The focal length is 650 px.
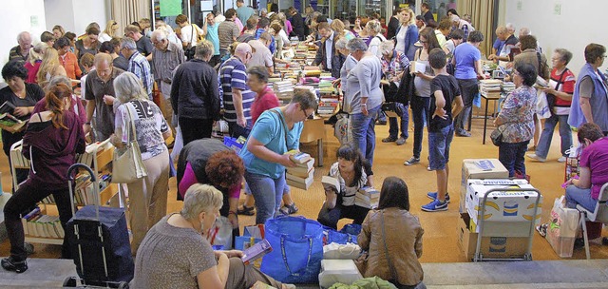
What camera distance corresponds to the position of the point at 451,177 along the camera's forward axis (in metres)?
7.23

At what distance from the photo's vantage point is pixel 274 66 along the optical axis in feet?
32.5

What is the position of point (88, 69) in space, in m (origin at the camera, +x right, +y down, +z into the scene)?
(-2.35, -0.82, 7.06)

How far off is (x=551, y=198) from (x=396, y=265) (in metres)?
3.16

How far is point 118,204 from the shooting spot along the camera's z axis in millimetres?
5637

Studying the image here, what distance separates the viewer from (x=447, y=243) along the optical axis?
216 inches

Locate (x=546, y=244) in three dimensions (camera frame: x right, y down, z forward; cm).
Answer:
(205, 85, 545)

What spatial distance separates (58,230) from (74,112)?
38.0 inches

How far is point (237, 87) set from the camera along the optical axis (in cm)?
643

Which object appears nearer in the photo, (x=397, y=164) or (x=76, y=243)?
(x=76, y=243)

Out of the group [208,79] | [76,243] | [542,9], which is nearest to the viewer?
[76,243]

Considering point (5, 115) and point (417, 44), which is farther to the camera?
point (417, 44)

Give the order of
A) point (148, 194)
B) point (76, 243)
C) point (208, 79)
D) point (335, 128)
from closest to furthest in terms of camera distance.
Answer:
point (76, 243) < point (148, 194) < point (208, 79) < point (335, 128)

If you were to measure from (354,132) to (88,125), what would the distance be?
106 inches

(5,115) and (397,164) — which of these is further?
(397,164)

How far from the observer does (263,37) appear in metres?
9.30

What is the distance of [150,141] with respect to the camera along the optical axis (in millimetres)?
4941

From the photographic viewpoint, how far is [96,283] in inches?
168

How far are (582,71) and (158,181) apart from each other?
437 cm

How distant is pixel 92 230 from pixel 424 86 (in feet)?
14.6

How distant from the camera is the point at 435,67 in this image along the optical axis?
20.2ft

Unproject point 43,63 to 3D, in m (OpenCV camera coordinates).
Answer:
(-2.84, -0.88, 7.03)

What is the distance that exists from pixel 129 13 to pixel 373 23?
19.8 ft
